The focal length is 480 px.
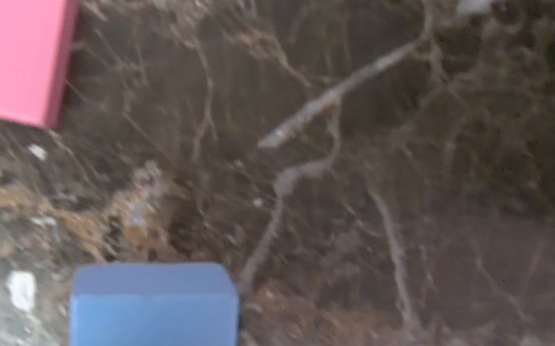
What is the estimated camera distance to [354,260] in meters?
0.130

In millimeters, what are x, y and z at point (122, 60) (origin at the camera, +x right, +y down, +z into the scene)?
(-37, -25, 109)

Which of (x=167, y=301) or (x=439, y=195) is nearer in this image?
(x=167, y=301)

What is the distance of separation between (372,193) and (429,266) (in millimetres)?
23

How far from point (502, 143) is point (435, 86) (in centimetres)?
2.2

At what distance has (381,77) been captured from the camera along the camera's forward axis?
12.7 centimetres

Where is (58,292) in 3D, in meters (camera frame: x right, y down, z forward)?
(-0.055, 0.028, 0.110)

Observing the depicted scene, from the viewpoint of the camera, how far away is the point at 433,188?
133mm

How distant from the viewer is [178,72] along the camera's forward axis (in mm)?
113

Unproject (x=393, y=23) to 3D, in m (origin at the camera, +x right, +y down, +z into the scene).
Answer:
(0.025, -0.033, 0.126)

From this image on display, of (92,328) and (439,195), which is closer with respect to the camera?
(92,328)

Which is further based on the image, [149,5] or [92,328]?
[149,5]

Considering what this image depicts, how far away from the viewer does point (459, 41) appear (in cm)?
13.1

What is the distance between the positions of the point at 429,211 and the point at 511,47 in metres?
0.041

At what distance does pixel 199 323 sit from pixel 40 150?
0.059 meters

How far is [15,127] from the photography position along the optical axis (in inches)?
4.08

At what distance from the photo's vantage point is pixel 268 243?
0.406 feet

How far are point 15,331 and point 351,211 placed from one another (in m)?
0.090

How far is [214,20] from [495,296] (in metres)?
0.097

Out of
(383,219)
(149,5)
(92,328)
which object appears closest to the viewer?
(92,328)

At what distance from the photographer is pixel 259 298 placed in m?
0.125

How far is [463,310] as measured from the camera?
0.139m

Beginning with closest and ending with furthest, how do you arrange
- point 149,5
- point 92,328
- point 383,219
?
point 92,328 → point 149,5 → point 383,219
